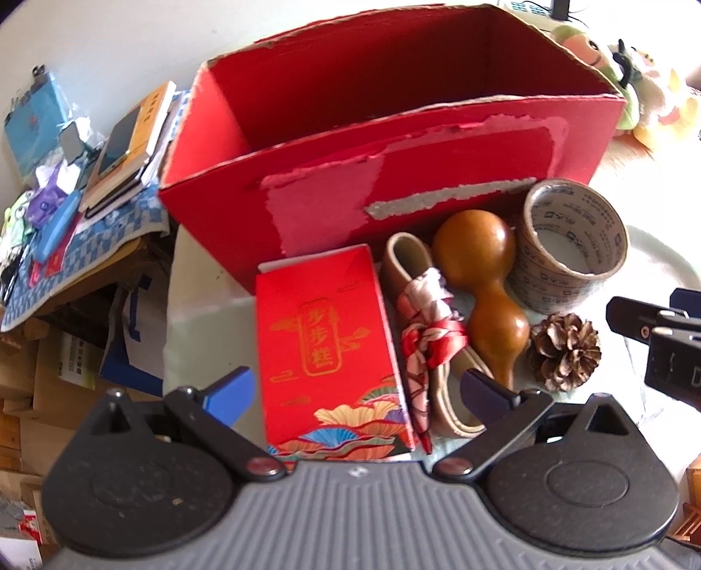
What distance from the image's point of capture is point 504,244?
18.7cm

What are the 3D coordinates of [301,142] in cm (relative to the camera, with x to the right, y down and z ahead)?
(-2.7, -6.9, 13.9)

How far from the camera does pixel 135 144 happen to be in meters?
0.373

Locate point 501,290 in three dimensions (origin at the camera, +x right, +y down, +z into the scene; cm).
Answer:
(8.9, 0.0, 19.1)

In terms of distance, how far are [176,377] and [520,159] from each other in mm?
304

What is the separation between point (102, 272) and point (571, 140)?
0.536 m

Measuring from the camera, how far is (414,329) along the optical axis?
184mm

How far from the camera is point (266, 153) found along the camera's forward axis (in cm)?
14.0

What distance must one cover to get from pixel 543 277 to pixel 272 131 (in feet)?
0.986

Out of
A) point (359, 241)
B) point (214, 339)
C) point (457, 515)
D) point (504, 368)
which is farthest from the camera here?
point (214, 339)

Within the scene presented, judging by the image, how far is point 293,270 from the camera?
0.208m

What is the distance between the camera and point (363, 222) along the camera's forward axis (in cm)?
20.1

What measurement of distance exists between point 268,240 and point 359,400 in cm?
11.0

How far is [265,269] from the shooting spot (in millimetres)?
220

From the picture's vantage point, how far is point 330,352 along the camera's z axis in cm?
18.0

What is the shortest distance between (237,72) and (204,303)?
21.9 cm

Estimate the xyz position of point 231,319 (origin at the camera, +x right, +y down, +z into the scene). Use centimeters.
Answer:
(-10.4, 2.3, 25.1)

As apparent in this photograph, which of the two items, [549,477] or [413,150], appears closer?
[549,477]

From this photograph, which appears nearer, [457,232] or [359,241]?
[457,232]

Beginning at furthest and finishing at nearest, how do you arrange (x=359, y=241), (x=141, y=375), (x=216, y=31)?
1. (x=141, y=375)
2. (x=216, y=31)
3. (x=359, y=241)

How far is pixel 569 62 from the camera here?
160mm

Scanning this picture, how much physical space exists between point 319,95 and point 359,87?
1.67 inches

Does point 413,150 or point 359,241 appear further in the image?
point 359,241
